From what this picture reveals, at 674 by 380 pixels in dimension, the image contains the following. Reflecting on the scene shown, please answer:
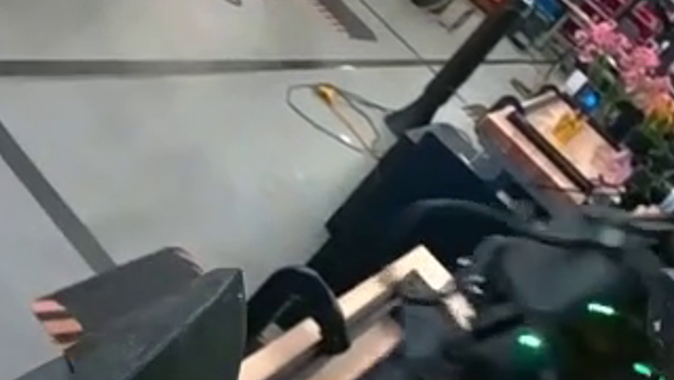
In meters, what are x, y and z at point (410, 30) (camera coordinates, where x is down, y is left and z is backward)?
(-1.195, -0.561, -5.101)

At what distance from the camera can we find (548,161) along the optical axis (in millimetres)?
1737

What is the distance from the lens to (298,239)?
2353mm

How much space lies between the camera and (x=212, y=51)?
297.3 cm

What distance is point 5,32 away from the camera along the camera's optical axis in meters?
2.186

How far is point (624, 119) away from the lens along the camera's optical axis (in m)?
2.057

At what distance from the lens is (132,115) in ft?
7.513

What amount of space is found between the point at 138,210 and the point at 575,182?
3.942 feet

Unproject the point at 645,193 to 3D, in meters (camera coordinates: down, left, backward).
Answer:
(0.008, -0.761, -1.629)

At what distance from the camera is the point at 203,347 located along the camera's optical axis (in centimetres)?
8.9

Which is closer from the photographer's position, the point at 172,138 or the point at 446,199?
the point at 446,199

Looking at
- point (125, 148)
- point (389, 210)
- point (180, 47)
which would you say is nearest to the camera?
point (389, 210)

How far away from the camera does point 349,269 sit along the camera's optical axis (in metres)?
2.019

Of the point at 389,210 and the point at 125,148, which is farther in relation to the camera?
the point at 125,148

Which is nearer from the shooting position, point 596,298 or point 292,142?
point 596,298

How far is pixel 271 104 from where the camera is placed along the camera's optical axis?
9.694ft

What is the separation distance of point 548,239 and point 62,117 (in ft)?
6.312

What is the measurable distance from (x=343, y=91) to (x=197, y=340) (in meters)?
3.455

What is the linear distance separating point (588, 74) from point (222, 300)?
2.001 metres

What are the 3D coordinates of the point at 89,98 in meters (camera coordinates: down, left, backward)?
(-0.290, 0.773, -2.220)

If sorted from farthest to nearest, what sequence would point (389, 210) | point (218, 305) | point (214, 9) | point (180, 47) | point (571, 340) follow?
point (214, 9) > point (180, 47) > point (389, 210) > point (571, 340) > point (218, 305)

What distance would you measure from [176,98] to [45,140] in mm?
652

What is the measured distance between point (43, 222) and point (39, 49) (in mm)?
764
